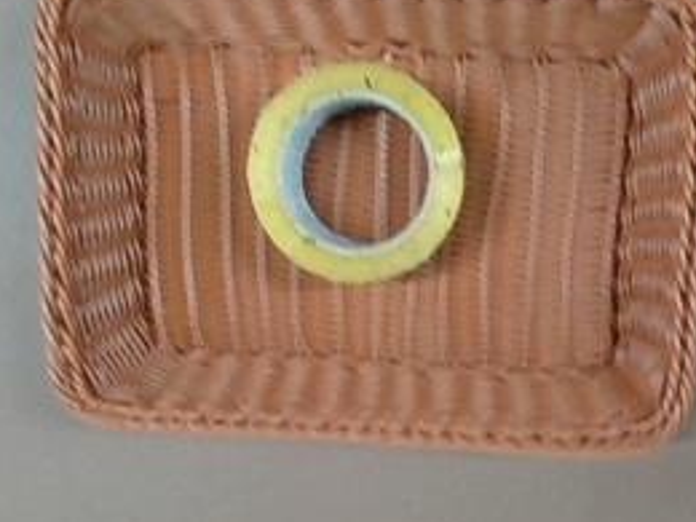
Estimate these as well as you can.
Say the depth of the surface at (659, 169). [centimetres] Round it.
Approximately 55 cm.
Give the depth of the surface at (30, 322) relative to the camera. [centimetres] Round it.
64 cm from the camera.
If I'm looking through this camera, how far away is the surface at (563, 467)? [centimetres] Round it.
The depth is 60 cm.
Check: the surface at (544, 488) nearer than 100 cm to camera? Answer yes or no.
Yes.
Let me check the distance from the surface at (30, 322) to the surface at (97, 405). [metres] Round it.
roughly 0.10 m
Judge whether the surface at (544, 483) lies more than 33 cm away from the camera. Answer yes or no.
Yes.
